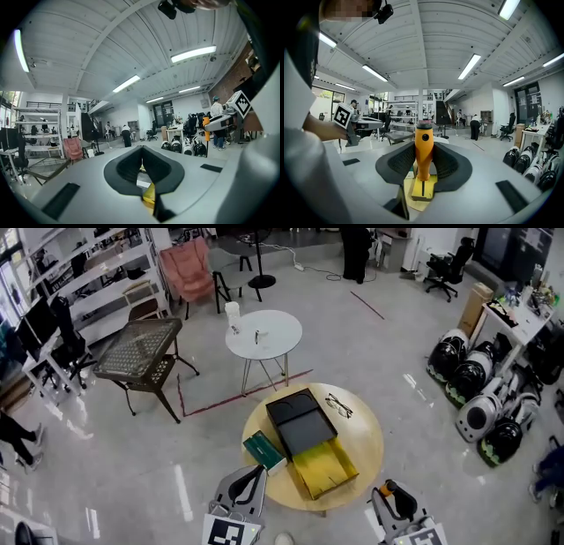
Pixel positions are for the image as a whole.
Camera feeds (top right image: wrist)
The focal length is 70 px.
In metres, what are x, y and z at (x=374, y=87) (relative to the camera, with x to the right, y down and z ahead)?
(-3.434, -1.564, 3.796)

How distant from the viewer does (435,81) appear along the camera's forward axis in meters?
3.311

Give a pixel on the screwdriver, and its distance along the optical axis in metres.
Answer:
[424,151], 0.098 metres

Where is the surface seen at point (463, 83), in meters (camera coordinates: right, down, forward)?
(2.145, -1.471, 3.208)

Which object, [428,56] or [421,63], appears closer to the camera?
[428,56]

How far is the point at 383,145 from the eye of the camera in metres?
2.113

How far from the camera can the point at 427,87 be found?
3.703 m

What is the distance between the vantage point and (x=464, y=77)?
8.837 ft

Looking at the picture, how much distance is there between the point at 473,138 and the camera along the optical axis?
2.518 m

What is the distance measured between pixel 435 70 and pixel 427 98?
21.795 ft

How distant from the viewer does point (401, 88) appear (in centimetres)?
394.3

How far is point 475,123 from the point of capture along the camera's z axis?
2.488 metres

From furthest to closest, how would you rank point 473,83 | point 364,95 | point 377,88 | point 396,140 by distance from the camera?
point 364,95 → point 377,88 → point 473,83 → point 396,140

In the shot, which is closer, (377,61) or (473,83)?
(377,61)

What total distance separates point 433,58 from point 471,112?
168.47 inches

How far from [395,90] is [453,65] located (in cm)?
365.3

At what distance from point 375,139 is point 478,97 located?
19.970ft

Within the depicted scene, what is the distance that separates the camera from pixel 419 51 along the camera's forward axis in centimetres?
146.2
